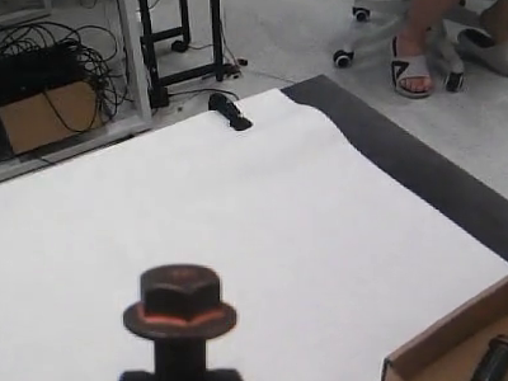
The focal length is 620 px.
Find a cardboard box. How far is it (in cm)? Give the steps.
Position in the image: (64, 112)
Opposite edges: (5, 131), (97, 101)
Size in pixels = √((97 − 5)² + (131 − 101)²) = 97 px
True size ≈ 29.8 cm
Distance from the camera = focal length × true size / size in pixels = 620 × 29.8 / 97 = 190.5 cm
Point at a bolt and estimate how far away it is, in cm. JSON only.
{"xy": [493, 368], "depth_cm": 45.7}
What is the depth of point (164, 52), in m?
2.510
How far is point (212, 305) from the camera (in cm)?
10.8
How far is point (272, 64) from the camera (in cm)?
233.7
